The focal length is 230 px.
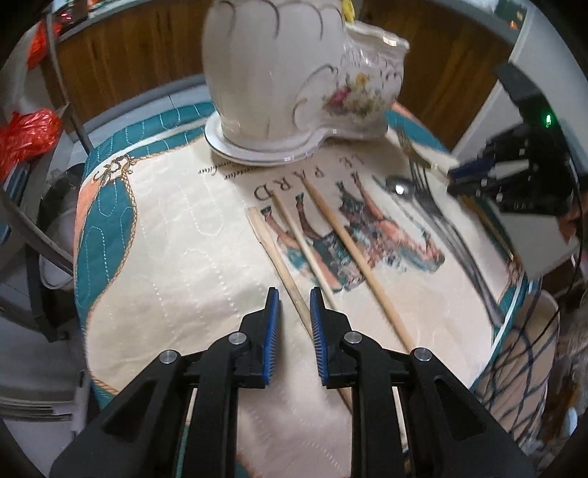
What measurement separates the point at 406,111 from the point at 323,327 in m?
0.349

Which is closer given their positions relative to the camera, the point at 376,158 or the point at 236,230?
the point at 236,230

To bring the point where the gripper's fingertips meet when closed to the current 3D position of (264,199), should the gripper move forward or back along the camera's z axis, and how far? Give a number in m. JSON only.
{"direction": "forward", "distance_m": 0.031}

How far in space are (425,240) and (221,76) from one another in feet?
0.624

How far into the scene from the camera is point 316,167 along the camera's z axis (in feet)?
0.607

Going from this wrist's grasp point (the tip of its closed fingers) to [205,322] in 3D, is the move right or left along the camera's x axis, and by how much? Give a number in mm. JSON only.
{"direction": "left", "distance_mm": 48}

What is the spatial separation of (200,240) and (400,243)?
0.143 m

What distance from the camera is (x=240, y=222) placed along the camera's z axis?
0.491ft

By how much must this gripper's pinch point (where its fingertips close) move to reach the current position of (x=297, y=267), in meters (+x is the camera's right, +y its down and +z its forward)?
(0.004, -0.019, 0.009)

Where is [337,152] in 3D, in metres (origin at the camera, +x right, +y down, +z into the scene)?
(0.044, -0.084, 0.200)

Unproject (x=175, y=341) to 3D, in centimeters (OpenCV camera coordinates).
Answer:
(-6.5, 5.6, 10.7)

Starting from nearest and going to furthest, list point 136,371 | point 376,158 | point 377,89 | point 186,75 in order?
1. point 136,371
2. point 377,89
3. point 376,158
4. point 186,75

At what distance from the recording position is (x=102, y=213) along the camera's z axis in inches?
5.35

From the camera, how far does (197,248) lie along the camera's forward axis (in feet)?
0.447

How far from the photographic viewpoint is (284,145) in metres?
0.156

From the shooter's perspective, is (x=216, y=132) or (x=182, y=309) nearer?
(x=182, y=309)

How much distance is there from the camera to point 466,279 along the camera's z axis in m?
0.151

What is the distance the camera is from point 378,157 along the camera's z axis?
0.678 feet

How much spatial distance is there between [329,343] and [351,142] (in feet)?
0.653

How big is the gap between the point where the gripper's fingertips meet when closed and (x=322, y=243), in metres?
0.044

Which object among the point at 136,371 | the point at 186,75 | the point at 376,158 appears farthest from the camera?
the point at 186,75

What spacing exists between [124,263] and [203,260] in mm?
59

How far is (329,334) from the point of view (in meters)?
0.083

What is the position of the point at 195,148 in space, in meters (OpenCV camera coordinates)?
(-0.085, -0.083, 0.178)

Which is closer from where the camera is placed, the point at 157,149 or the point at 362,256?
the point at 362,256

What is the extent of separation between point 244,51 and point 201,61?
5.108ft

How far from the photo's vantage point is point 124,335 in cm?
10.1
